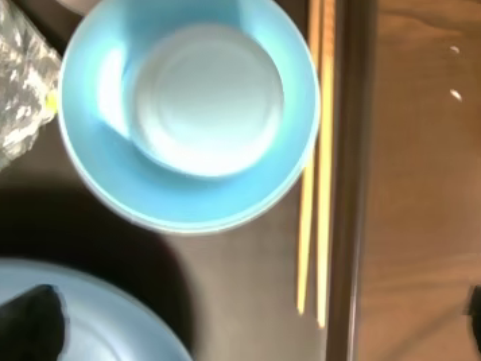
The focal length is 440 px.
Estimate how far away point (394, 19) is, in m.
0.28
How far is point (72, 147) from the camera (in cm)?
18.7
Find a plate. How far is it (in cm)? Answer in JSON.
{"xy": [124, 357], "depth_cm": 24.6}
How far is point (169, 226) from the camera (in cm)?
20.2
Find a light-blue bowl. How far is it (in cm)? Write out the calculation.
Position in the image: (173, 202)
Edges: (59, 101), (318, 101)
Size in the image = 318 − 59 = 259 px
True size ≈ 11.7 cm
Depth = focal length × true size / size in the image = 440 × 11.7 / 259 = 19.9 cm
